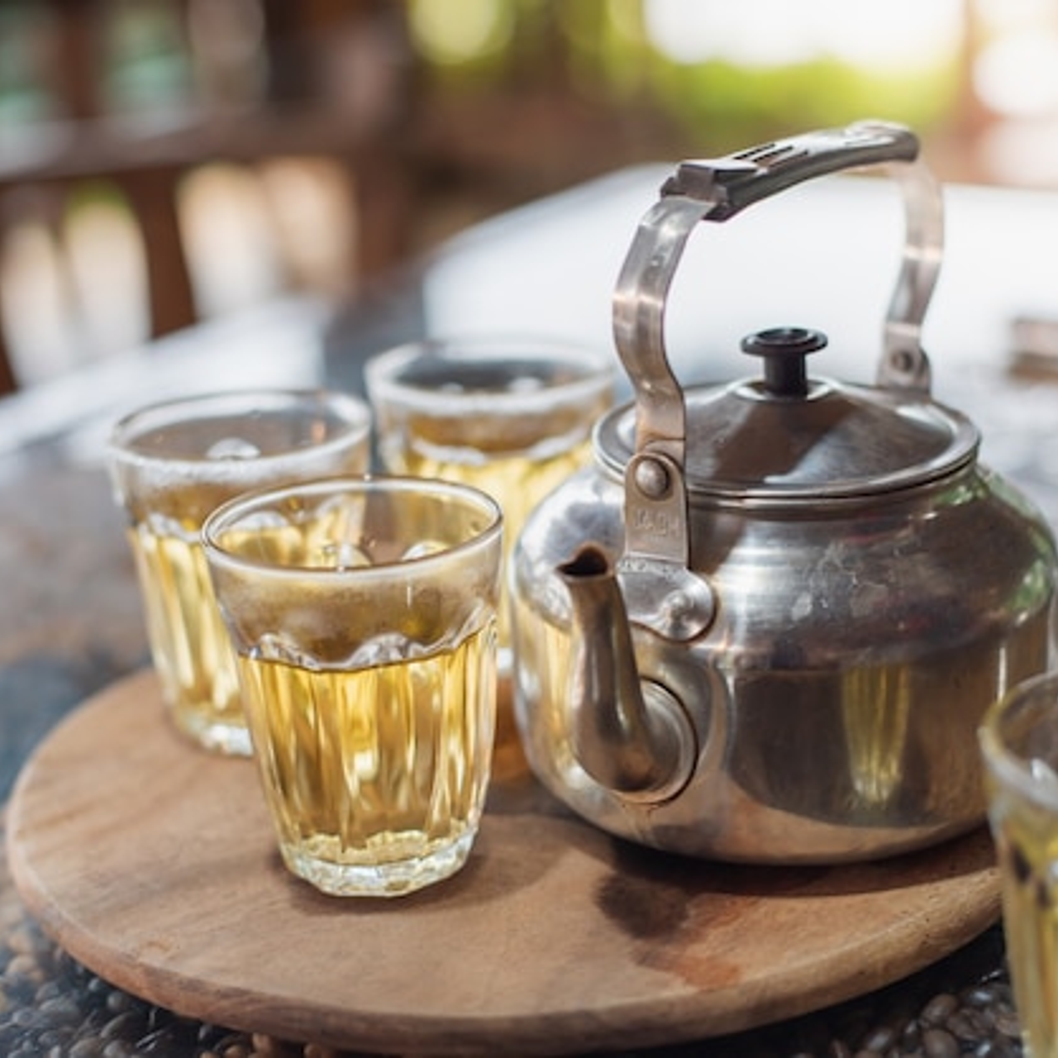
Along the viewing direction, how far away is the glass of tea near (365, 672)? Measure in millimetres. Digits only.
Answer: 751
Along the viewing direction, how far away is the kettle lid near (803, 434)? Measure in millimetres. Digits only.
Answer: 742
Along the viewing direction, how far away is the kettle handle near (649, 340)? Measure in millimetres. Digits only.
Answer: 704
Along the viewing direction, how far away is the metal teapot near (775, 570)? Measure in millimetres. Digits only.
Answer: 723
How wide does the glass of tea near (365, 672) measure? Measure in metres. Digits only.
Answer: 0.064
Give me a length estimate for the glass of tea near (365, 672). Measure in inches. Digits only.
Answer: 4.2
